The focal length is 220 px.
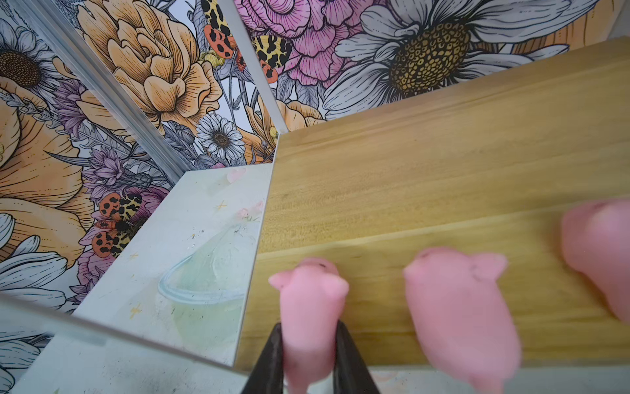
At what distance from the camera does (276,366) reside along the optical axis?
7.0 cm

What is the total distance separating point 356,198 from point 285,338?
92mm

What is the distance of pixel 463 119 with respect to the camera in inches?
6.49

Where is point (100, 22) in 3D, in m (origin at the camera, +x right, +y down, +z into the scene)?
(-0.385, -0.320, 0.409)

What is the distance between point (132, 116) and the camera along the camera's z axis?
1.735 ft

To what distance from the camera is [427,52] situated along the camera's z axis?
31.9 centimetres

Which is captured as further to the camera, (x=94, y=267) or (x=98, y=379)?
(x=94, y=267)

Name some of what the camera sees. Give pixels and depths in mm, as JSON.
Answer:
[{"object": "pink toy", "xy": [312, 299], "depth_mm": 86}]

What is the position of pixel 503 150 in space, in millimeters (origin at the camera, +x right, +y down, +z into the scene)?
(120, -33, 137)

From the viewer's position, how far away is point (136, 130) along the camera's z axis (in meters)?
0.55

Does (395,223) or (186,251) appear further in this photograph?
(186,251)

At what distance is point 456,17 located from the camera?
285mm

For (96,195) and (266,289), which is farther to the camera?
(96,195)

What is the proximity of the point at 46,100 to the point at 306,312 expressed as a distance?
2.079 ft

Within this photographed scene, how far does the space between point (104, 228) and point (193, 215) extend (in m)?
0.21

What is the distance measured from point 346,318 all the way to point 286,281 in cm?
3.5

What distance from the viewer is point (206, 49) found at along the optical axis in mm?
397

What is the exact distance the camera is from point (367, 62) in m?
0.35
